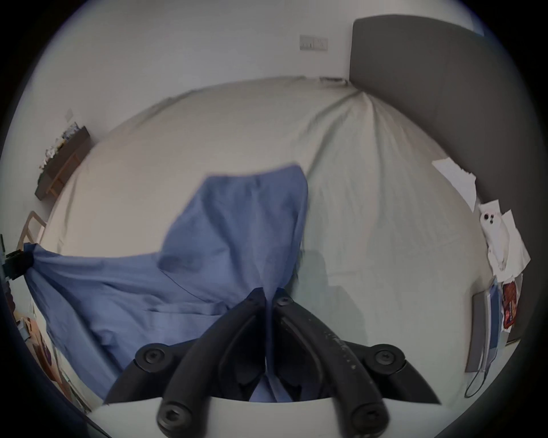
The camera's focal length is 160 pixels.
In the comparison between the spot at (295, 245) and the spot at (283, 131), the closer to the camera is the spot at (295, 245).
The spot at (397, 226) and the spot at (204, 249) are 246 mm apart.
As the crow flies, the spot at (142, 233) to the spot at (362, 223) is 317 mm.
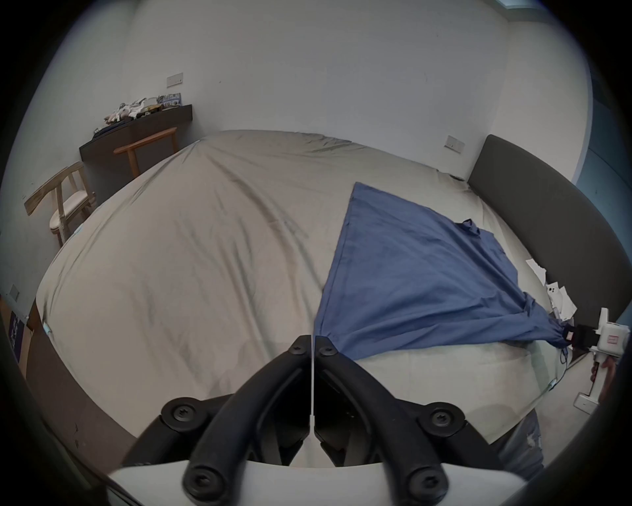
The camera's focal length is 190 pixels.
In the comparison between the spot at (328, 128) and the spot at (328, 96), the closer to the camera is the spot at (328, 96).
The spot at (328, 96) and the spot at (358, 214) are 1020 mm apart.
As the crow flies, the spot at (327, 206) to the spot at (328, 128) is 948 mm.
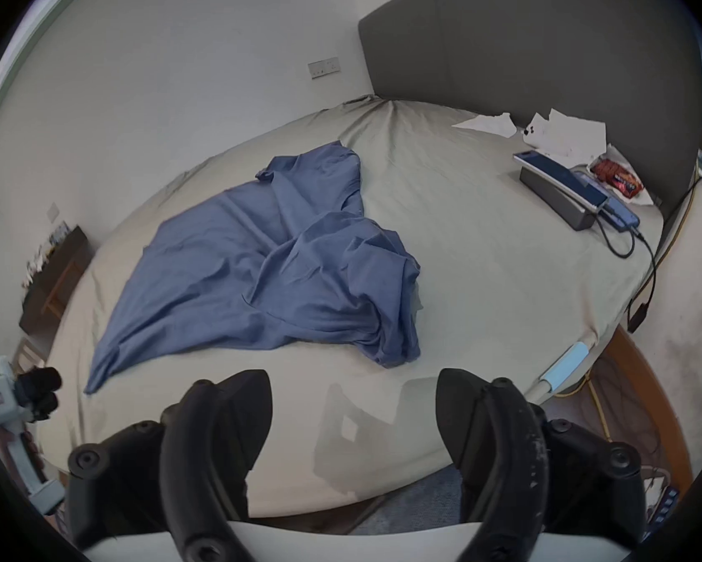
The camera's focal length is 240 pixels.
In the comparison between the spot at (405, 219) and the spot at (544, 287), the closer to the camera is the spot at (544, 287).
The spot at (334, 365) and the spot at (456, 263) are 160 mm apart.
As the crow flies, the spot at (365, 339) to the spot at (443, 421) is 104 mm.
